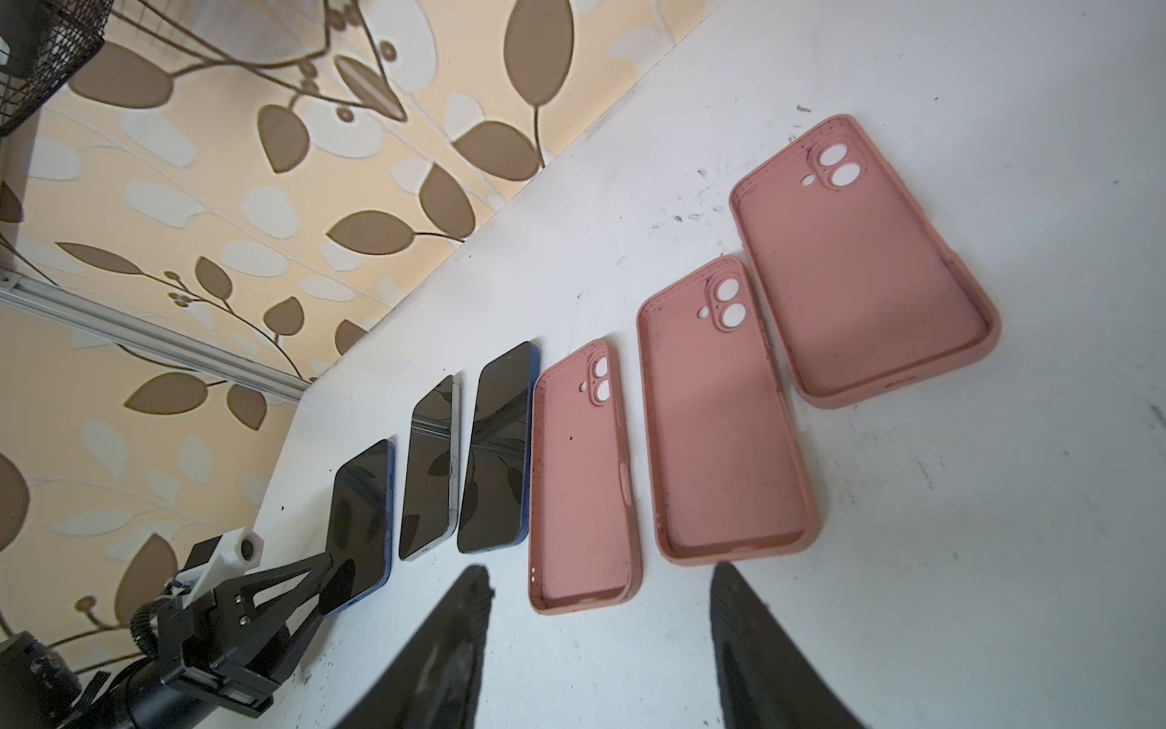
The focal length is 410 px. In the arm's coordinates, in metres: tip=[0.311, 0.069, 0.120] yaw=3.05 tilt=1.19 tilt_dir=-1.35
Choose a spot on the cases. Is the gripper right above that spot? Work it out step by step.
Cases: pixel (583, 480)
Going straight down, the gripper lands at: (761, 620)
Offset right in the picture ≈ -0.092 m
Offset up in the picture ≈ 0.075 m
Picture right, in the arm's axes = (cos(yaw), sin(yaw)) = (cos(3.05), sin(3.05)) = (-0.996, 0.091)
Picture up, in the arm's axes = (-sin(yaw), cos(yaw)) = (-0.091, -0.996)
Move = offset right · picture right + offset up · picture up = -0.092 · (-0.996, 0.091) + 0.075 · (-0.091, -0.996) = (0.085, -0.083) m
New position = tip + move = (0.311, 0.069) + (0.085, -0.083) = (0.396, -0.014) m
Length of the move = √(0.085² + (-0.083)²) = 0.119 m
Lined up (within 0.02 m)? 0.119 ≥ 0.02, so no
